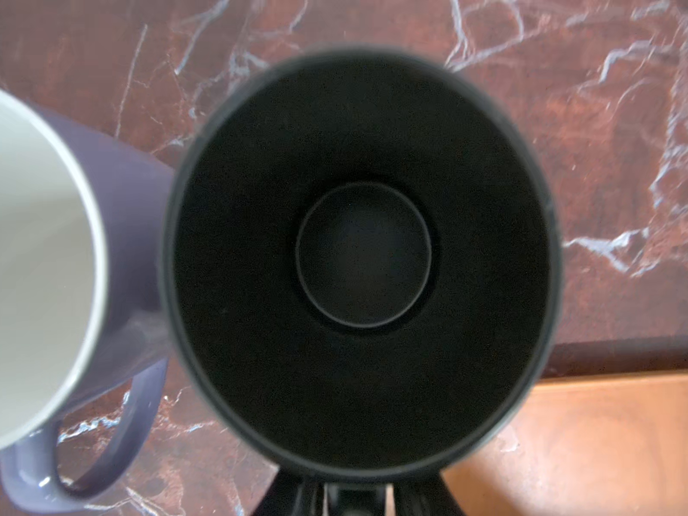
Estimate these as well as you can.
Sweeping the handle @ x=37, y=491 closer to the glossy black ceramic mug: fingers go on which side of the handle, right or left, in the camera view?

left

If the handle were dragged vertically to the bottom of the photo, would the bottom-left quarter contain it?

yes

